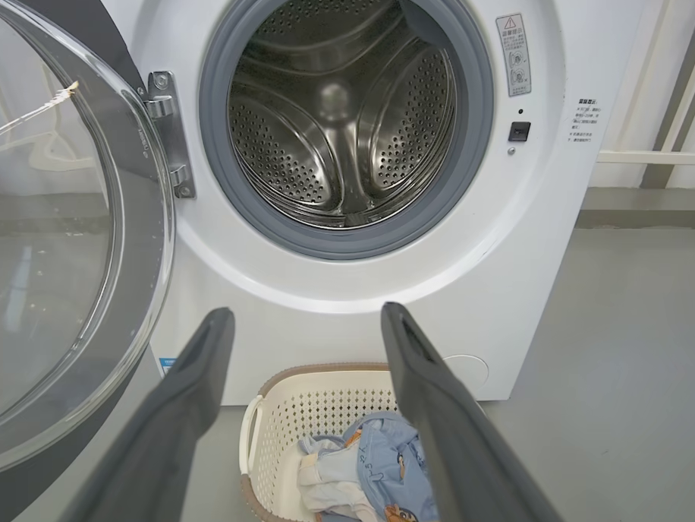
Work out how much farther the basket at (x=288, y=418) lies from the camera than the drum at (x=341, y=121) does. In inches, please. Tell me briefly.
Depth difference is 4.2 in.
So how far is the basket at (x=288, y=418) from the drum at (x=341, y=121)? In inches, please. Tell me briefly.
Just about 16.3 in.
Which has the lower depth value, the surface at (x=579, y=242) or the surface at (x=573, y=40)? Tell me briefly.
It's the surface at (x=573, y=40).
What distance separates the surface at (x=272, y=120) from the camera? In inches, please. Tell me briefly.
Roughly 16.8 in from the viewpoint.
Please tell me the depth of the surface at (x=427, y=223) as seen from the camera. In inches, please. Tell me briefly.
Maybe 19.0 in.
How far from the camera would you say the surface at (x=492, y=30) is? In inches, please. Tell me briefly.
Somewhere near 14.9 in.
